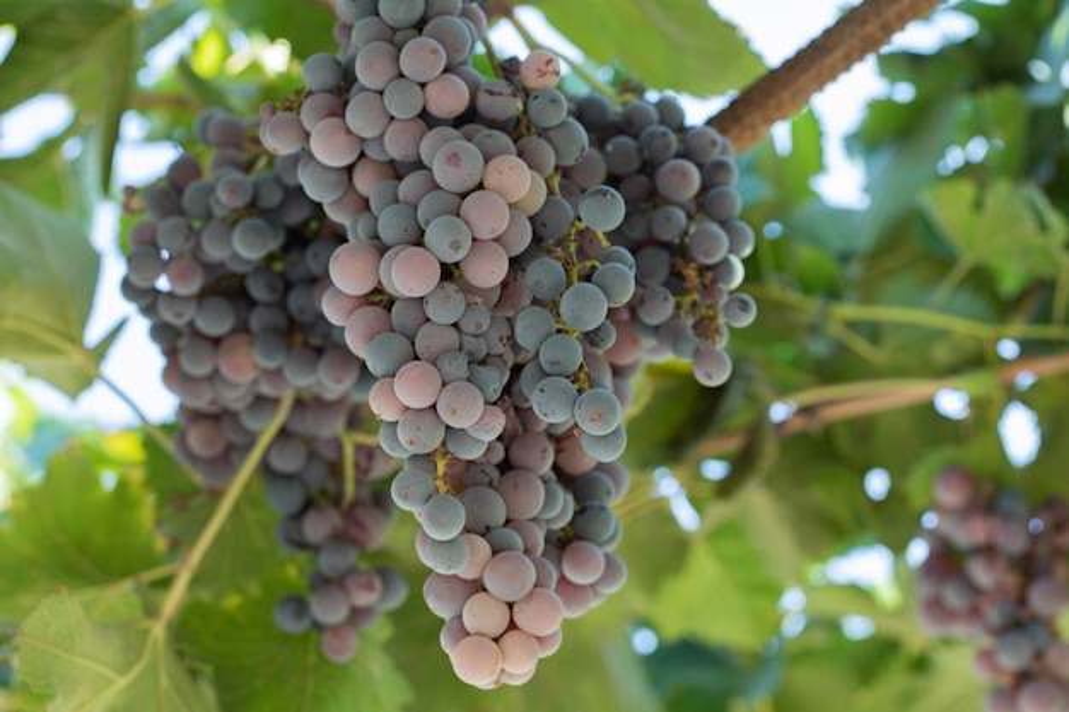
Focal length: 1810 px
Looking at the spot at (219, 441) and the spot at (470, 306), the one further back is the spot at (219, 441).
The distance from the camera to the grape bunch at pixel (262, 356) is 24.8 inches.
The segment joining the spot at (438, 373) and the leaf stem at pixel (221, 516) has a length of 8.2 inches.
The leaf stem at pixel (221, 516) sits 27.0 inches from the camera.
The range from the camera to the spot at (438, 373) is 20.0 inches.
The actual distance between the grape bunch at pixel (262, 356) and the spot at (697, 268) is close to 6.2 inches.
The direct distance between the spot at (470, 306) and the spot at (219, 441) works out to 7.5 inches.
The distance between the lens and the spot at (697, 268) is 22.8 inches.
